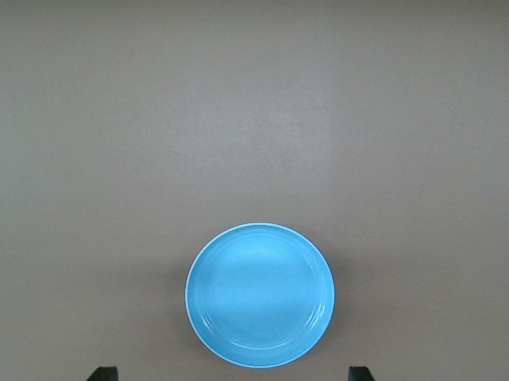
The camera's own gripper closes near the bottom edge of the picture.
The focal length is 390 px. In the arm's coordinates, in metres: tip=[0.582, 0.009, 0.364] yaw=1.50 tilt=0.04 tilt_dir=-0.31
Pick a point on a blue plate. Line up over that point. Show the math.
Blue plate: at (259, 283)
Going straight down, the gripper lands at: (253, 240)
Error right in the image ≈ 0.005 m
Error up in the image ≈ -0.061 m
Image right, in the arm's axes = (cos(yaw), sin(yaw)) = (cos(1.50), sin(1.50)) = (0.071, 0.997)
Image up, in the arm's axes = (-sin(yaw), cos(yaw)) = (-0.997, 0.071)
Move = error right * image right + error up * image up = 0.005 * (0.071, 0.997) + (-0.061) * (-0.997, 0.071) = (0.061, 0.001) m
Goal = tip + move = (0.582, 0.009) + (0.061, 0.001) = (0.643, 0.010) m
Distance to move = sqrt(0.061^2 + 0.001^2) = 0.061 m
Lined up already (within 0.02 m)? 0.061 >= 0.02, so no
